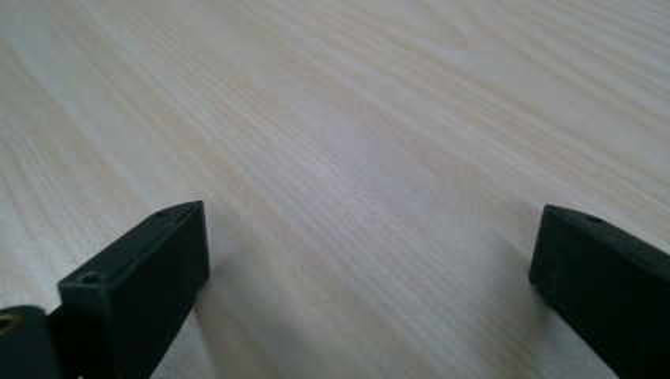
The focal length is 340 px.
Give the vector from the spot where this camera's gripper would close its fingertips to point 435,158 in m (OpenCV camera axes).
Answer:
(0.025, -0.019, 0.002)

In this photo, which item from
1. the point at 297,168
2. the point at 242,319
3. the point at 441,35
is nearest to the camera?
the point at 242,319

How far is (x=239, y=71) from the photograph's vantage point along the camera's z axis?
132 millimetres

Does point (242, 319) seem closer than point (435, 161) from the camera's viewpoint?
Yes

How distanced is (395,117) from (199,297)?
0.085m

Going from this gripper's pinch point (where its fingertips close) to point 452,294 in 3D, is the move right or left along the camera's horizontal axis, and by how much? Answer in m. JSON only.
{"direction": "right", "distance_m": 0.024}

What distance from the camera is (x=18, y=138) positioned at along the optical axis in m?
0.119

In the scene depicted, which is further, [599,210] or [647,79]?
[647,79]

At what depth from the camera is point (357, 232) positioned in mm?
102

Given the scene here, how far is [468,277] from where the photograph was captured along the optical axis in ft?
0.315

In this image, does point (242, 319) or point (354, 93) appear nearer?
point (242, 319)

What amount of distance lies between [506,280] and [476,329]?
17 millimetres

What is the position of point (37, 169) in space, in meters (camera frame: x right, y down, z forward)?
(-0.099, -0.007, 0.113)

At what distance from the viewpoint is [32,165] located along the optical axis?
0.114 metres

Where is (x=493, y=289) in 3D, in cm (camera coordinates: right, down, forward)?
(4.4, 2.8, 9.5)

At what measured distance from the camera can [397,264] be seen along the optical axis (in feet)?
0.321

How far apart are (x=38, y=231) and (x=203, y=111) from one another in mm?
62

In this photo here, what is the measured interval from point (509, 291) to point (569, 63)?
0.320 ft

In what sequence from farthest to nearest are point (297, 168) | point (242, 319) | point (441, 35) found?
point (441, 35), point (297, 168), point (242, 319)

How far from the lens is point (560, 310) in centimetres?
7.9

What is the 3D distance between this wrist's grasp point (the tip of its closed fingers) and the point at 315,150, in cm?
2.7

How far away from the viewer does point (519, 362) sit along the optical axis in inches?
3.40

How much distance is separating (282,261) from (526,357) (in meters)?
0.069

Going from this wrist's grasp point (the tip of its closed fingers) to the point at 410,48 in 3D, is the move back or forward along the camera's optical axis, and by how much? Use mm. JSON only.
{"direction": "forward", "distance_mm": 25}

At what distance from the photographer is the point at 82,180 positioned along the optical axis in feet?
0.364

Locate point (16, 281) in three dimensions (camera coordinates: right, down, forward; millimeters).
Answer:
(-90, 26, 96)
